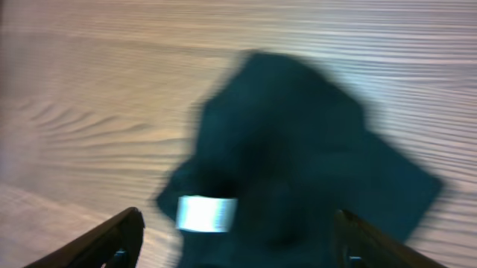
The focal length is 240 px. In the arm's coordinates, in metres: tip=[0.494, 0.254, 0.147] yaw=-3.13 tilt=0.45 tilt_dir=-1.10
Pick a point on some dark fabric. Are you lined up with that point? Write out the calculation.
Dark fabric: pixel (288, 155)
Going straight down, the gripper lands at: (268, 164)
Gap right in the picture ≈ 0.019 m
Gap up in the picture ≈ 0.009 m
Picture right, in the arm's axes = (cos(yaw), sin(yaw)) = (cos(-3.13), sin(-3.13)) = (-1.000, -0.012)
Picture up, in the arm's axes = (-sin(yaw), cos(yaw)) = (0.012, -1.000)
Move = gap right × picture right + gap up × picture up = 0.019 × (-1.000, -0.012) + 0.009 × (0.012, -1.000) = (-0.019, -0.009) m
Goal = tip + move = (0.494, 0.254) + (-0.019, -0.009) = (0.475, 0.245) m
Length of the move = √((-0.019)² + (-0.009)²) = 0.021 m
Lined up (within 0.02 m)? 0.021 ≥ 0.02, so no
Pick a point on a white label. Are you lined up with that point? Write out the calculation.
White label: pixel (206, 213)
Going straight down, the gripper lands at: (268, 164)
Gap right in the picture ≈ -0.066 m
Gap up in the picture ≈ -0.055 m
Picture right, in the arm's axes = (cos(yaw), sin(yaw)) = (cos(-3.13), sin(-3.13)) = (-1.000, -0.012)
Picture up, in the arm's axes = (-sin(yaw), cos(yaw)) = (0.012, -1.000)
Move = gap right × picture right + gap up × picture up = -0.066 × (-1.000, -0.012) + (-0.055) × (0.012, -1.000) = (0.065, 0.056) m
Goal = tip + move = (0.494, 0.254) + (0.065, 0.056) = (0.559, 0.310) m
Length of the move = √(0.065² + 0.056²) = 0.086 m
Lined up (within 0.02 m)? 0.086 ≥ 0.02, so no
